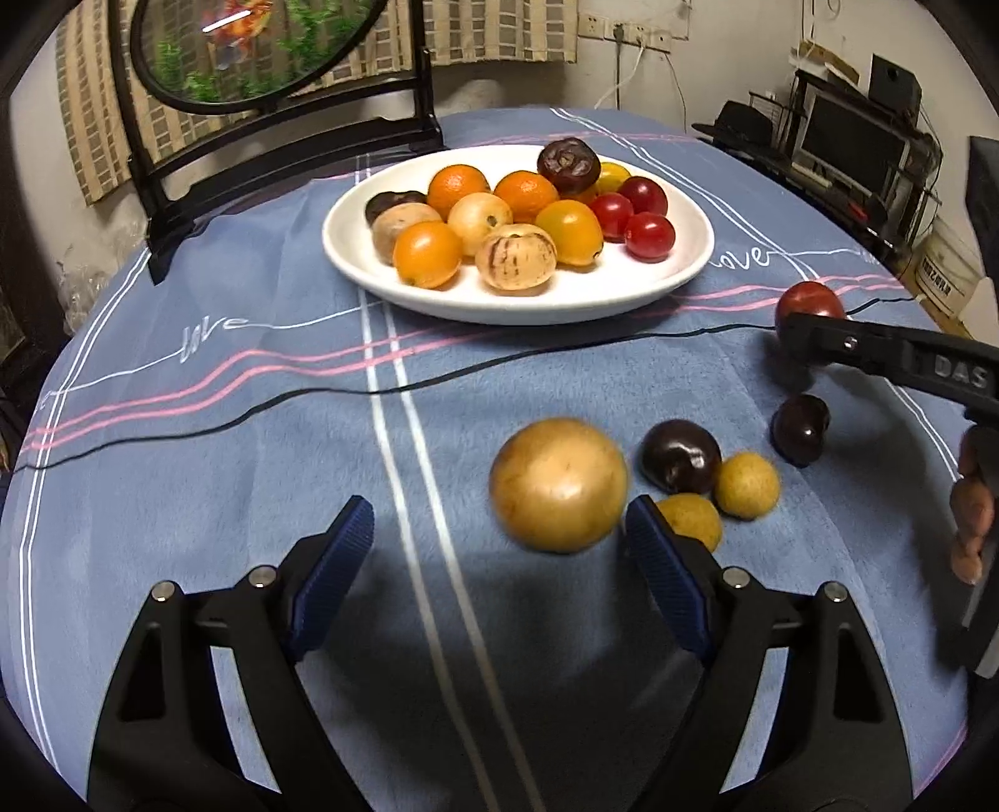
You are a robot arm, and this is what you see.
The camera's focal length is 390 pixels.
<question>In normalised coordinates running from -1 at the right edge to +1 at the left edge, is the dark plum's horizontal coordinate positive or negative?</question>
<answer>Negative</answer>
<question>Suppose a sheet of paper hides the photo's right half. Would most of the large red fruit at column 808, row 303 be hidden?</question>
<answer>Yes</answer>
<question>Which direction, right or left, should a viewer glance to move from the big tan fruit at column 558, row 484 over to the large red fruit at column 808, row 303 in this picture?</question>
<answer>Right</answer>
